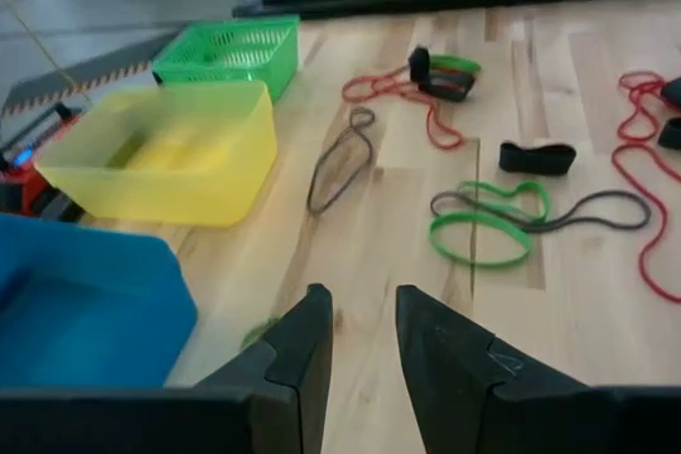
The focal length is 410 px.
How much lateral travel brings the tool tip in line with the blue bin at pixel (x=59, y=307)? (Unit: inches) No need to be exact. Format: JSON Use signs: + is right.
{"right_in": -9}

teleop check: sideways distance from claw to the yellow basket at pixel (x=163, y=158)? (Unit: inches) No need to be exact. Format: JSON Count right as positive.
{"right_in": -7}

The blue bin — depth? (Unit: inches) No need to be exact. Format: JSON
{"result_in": 12}

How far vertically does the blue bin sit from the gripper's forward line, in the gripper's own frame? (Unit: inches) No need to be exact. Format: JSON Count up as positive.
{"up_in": -4}

